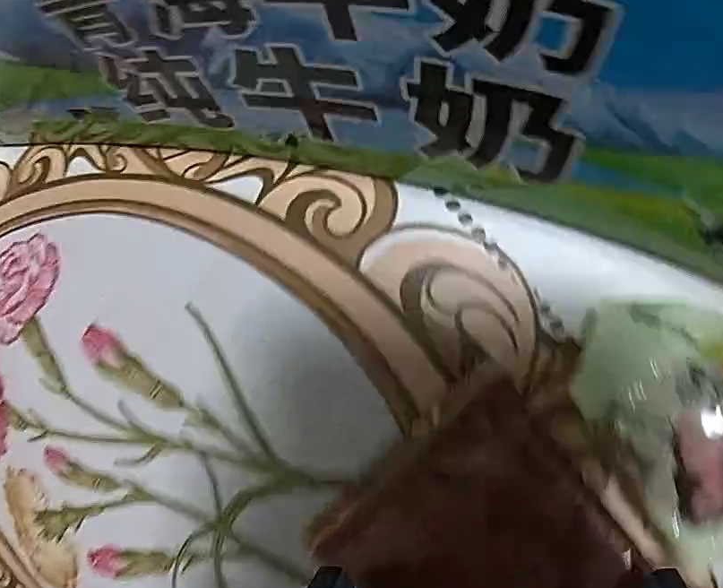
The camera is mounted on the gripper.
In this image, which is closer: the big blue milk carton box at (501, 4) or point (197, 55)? The big blue milk carton box at (501, 4).
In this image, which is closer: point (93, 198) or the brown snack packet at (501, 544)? The brown snack packet at (501, 544).
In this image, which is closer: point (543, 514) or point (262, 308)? Point (543, 514).
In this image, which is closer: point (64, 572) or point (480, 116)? Point (480, 116).
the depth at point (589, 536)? Approx. 112 millimetres.
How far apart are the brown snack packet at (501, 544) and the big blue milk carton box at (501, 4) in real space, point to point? Approx. 115 millimetres.
